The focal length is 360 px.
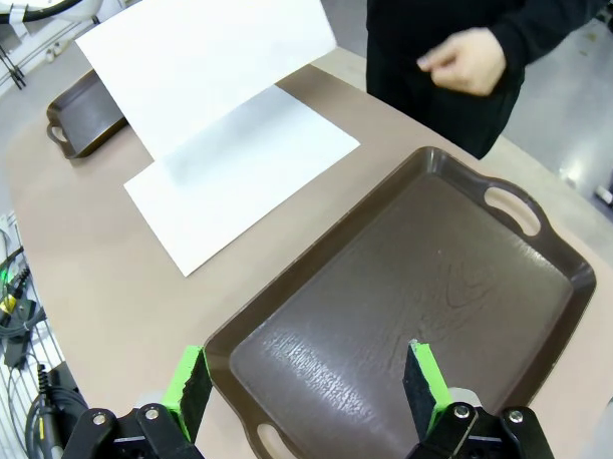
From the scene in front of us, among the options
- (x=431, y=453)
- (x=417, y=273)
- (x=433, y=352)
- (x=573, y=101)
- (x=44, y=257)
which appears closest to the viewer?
(x=431, y=453)

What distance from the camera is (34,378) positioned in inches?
20.01

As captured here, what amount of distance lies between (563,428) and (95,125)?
87.8 centimetres

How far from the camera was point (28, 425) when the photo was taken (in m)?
0.454

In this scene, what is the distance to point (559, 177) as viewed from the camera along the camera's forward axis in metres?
1.476

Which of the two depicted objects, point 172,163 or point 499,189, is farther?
point 172,163

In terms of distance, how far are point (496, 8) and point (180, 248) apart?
0.590 metres

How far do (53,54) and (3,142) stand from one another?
1.342 metres

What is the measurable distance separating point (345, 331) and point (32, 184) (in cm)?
64.7

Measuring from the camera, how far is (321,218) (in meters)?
0.444

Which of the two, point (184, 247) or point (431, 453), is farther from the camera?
point (184, 247)

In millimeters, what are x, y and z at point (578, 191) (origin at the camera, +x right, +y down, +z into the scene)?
(1340, -199, 1424)

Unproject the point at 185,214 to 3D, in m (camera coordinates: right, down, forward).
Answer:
(-0.165, -0.020, 0.474)

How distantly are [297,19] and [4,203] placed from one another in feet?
8.265

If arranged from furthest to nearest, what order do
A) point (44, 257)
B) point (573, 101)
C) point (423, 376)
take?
point (573, 101) > point (44, 257) > point (423, 376)

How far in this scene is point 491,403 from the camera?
0.306m

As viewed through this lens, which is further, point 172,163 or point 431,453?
point 172,163

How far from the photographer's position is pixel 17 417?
0.473m

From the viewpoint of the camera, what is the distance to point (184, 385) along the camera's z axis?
4.14 inches

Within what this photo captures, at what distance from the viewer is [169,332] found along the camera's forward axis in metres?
0.395

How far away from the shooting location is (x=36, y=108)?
239.4 centimetres

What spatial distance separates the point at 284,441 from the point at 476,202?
0.355m

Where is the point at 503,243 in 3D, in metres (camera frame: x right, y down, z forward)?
(0.235, 0.014, 0.390)
